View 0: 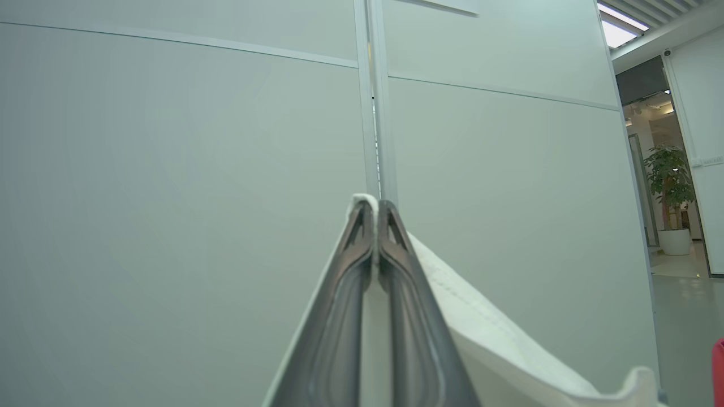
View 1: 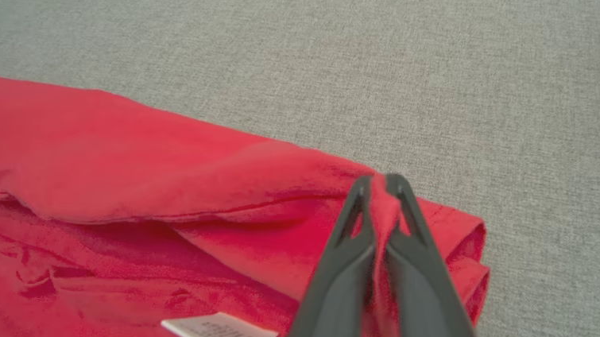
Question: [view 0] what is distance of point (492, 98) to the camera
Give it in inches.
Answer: 24.5 inches

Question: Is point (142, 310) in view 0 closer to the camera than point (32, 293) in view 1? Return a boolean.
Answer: false

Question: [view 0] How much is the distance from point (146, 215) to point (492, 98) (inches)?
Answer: 27.6 inches

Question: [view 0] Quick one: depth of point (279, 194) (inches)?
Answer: 18.0 inches

